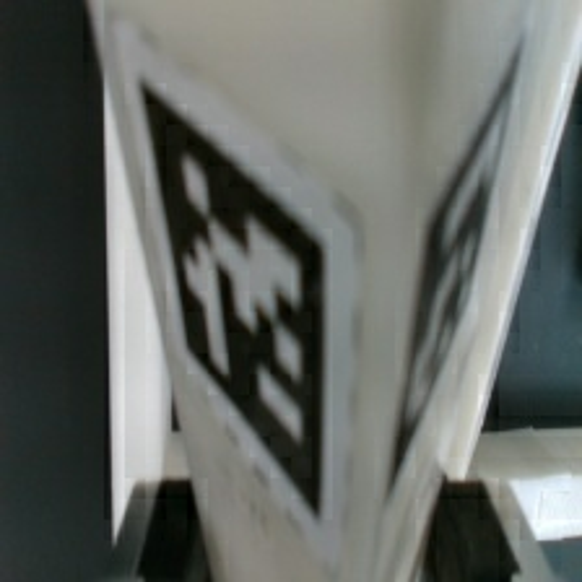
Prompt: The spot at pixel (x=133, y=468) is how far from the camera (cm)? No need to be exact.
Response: Its depth is about 16 centimeters.

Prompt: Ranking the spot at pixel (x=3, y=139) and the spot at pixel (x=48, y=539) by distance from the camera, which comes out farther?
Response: I'd go with the spot at pixel (x=48, y=539).

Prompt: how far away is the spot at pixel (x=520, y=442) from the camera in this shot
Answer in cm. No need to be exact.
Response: Approximately 23 centimeters.

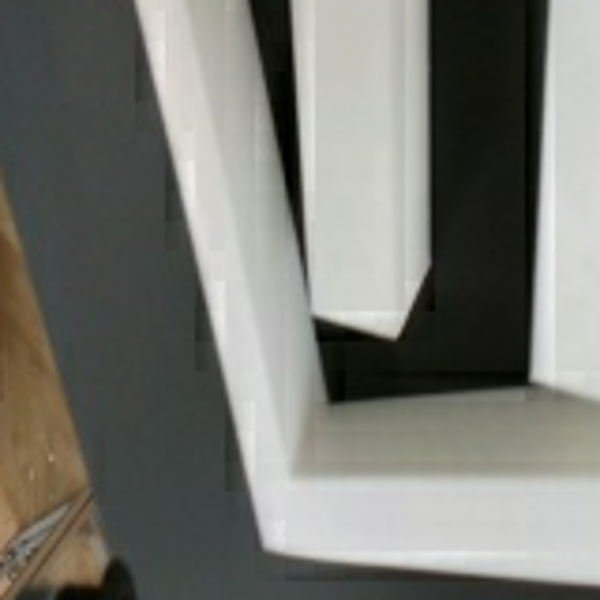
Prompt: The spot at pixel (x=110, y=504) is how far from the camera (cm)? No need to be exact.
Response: Its depth is about 35 centimeters.

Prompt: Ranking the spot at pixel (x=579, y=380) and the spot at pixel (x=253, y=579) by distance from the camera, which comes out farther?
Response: I'd go with the spot at pixel (x=253, y=579).

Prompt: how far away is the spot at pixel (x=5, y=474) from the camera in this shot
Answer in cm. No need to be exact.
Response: Approximately 250 centimeters.

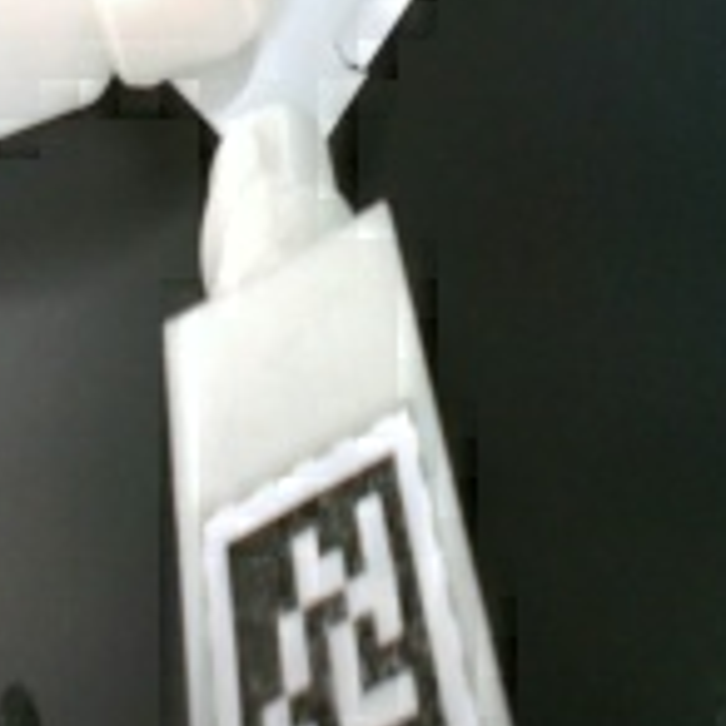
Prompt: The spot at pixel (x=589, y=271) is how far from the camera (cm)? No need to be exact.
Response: Its depth is about 13 centimeters.

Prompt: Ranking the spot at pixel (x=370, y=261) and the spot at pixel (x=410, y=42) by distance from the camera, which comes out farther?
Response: I'd go with the spot at pixel (x=410, y=42).

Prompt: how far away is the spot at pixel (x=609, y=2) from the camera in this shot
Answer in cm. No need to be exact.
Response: Approximately 15 centimeters.

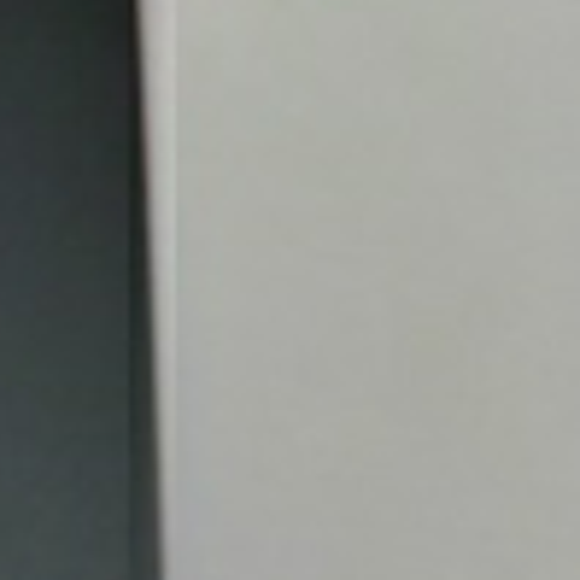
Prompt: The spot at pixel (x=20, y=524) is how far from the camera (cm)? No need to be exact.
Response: Its depth is about 13 centimeters.

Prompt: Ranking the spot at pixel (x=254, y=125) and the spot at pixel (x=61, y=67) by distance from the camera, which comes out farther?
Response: I'd go with the spot at pixel (x=61, y=67).

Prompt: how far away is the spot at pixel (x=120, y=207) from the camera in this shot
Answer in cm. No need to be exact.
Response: Approximately 12 centimeters.

